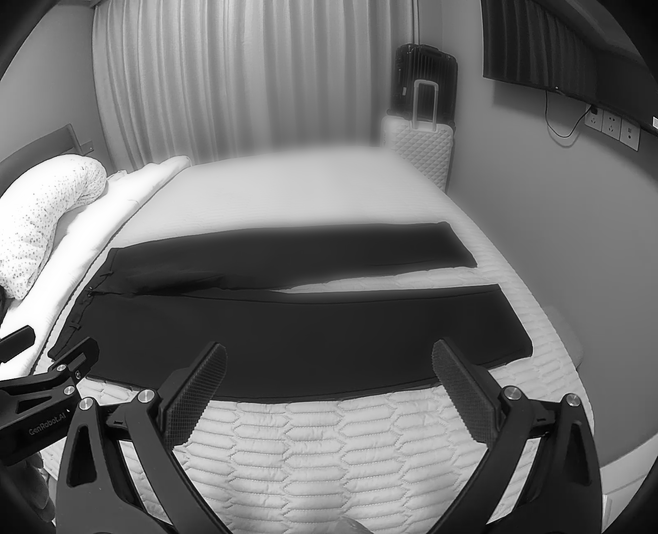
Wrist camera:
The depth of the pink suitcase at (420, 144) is 122.3 centimeters.
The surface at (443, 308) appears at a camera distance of 35.7 centimeters.
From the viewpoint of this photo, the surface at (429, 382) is 26.5 centimeters away.
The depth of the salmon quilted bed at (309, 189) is 73.1 centimeters.
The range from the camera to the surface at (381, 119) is 139.3 centimeters.
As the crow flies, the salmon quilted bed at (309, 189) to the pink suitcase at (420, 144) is 86.3 centimeters.
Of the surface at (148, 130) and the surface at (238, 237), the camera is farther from the surface at (148, 130).
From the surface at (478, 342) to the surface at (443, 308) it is 7.6 centimeters.
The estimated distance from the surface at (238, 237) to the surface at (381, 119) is 134.7 centimeters.
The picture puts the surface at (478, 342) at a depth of 30.8 centimeters.
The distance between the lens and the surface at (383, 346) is 30.8 centimeters.
